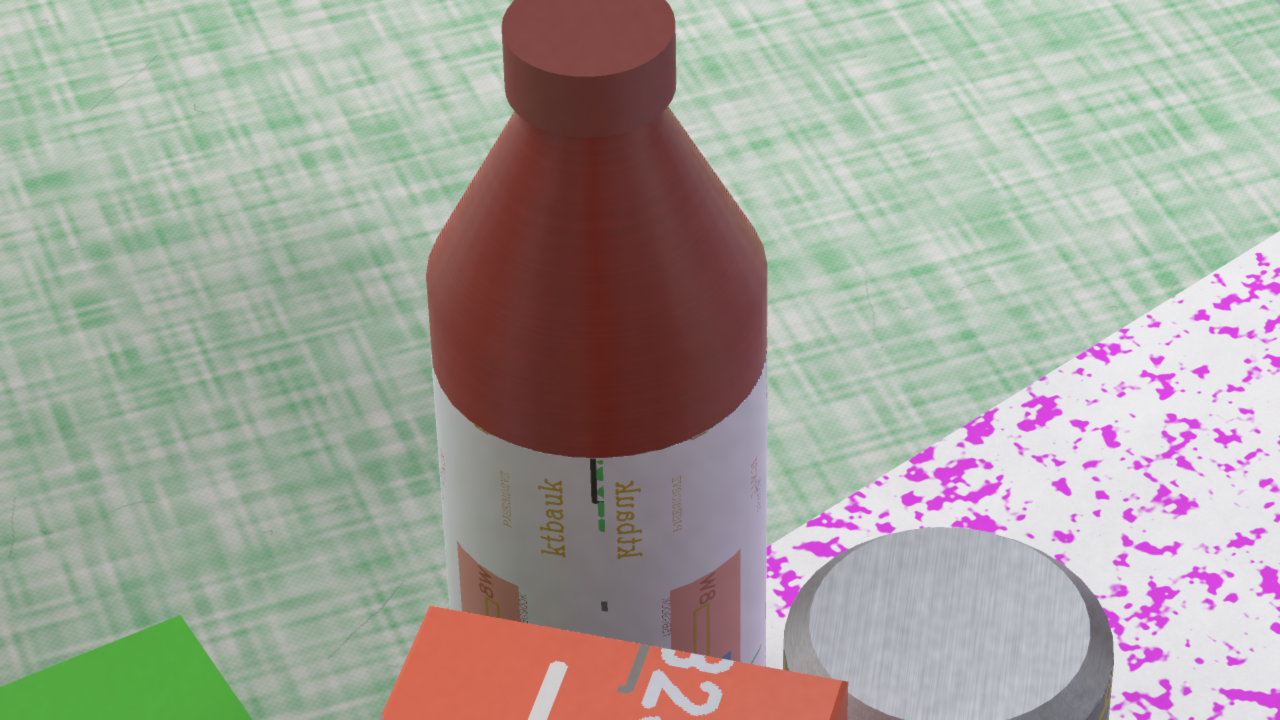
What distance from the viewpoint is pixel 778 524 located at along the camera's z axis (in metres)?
0.814

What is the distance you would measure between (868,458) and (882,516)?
0.062 ft

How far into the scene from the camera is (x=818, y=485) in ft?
2.701

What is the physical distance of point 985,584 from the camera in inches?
23.95

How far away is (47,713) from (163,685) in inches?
0.89

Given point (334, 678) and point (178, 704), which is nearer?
point (178, 704)

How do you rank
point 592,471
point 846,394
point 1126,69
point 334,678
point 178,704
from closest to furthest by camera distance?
point 592,471 → point 178,704 → point 334,678 → point 846,394 → point 1126,69

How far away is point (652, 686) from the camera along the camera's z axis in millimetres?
551

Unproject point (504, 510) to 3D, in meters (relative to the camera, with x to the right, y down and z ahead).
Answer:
(-0.025, 0.028, 0.687)

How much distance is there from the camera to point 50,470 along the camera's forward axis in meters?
0.831

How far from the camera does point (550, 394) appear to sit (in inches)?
26.10

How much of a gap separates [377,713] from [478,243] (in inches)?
5.75

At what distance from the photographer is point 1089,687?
594 mm

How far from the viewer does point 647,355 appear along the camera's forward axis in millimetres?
660

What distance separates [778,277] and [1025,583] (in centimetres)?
27.6

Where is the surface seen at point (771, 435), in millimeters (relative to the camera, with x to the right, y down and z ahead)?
(29, 17, 836)

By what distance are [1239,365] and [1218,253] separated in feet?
0.132

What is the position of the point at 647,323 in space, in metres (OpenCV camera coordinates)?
(0.001, -0.006, 0.658)

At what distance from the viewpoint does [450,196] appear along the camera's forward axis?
90.2 centimetres

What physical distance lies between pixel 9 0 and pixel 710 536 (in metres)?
0.347

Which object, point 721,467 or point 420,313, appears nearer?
point 721,467

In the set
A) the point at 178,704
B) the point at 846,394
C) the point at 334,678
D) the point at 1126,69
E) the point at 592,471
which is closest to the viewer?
the point at 592,471
